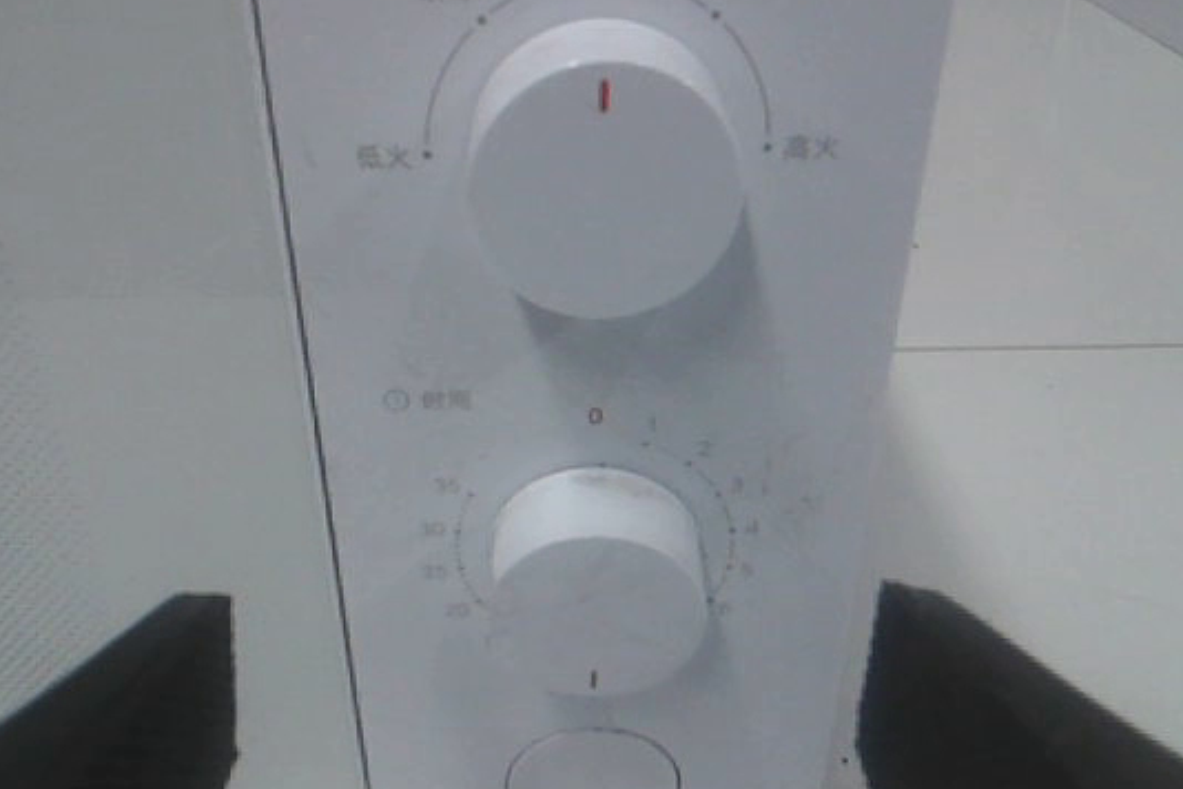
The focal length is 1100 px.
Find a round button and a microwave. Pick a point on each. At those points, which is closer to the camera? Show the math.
Round button: at (585, 785), depth ≈ 22.9 cm
Microwave: at (399, 271), depth ≈ 16.9 cm
Comparison: 16.9 < 22.9
Answer: microwave
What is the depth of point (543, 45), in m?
0.146
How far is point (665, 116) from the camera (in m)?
0.139
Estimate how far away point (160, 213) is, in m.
0.166
